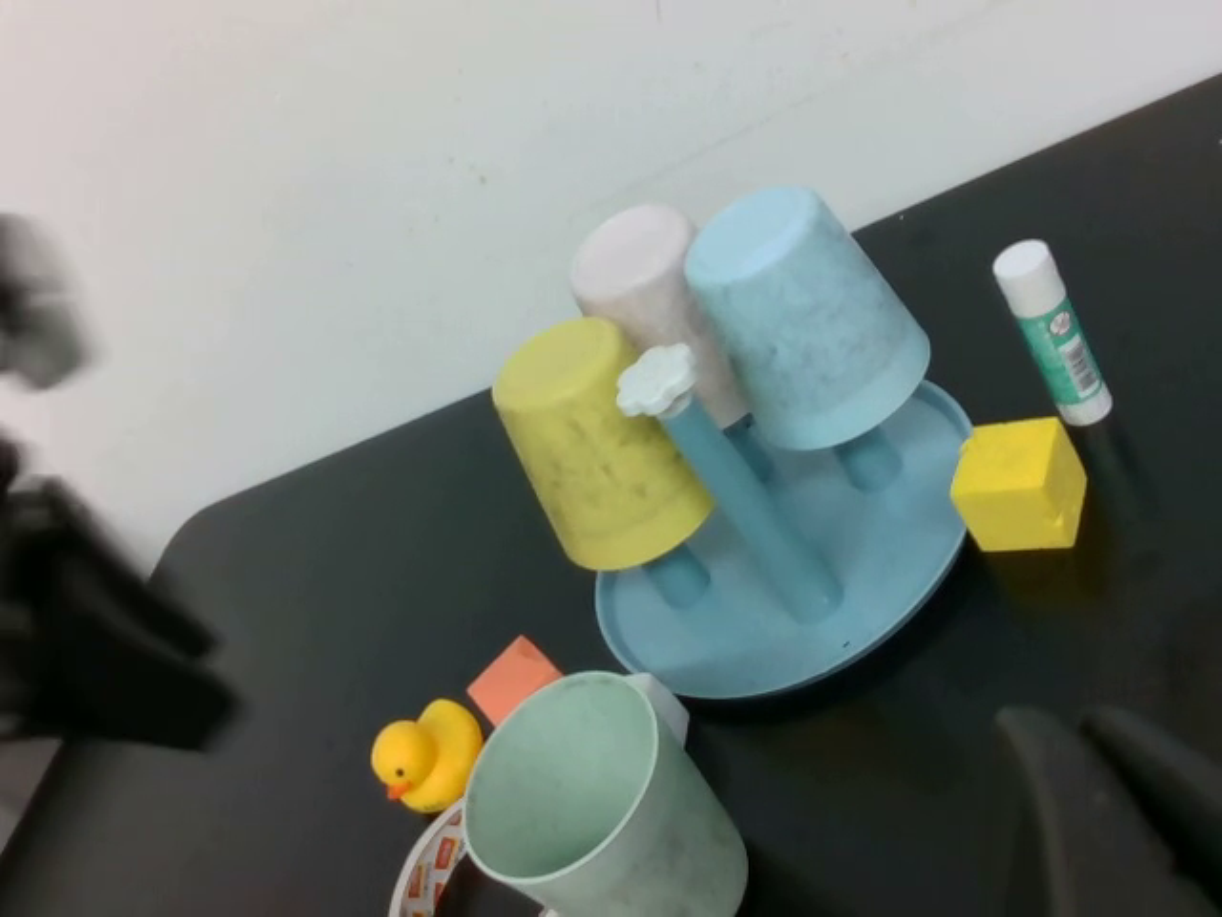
Suppose the image is cut down the middle and the two halves trade places. Would the yellow cube at (1020,478) then sit in the left-hand half?

yes

Printing this photo line by line beginning at the top, would the cup start printing later than the yellow cube at (1020,478)?

yes

Suppose the image is mirrored top-to-bottom; is the yellow cube at (1020,478) then positioned higher in it than the cup?

no

To push the yellow cube at (1020,478) off the farther of the photo's left and right edges, which side of it do I poke, left or right?

right

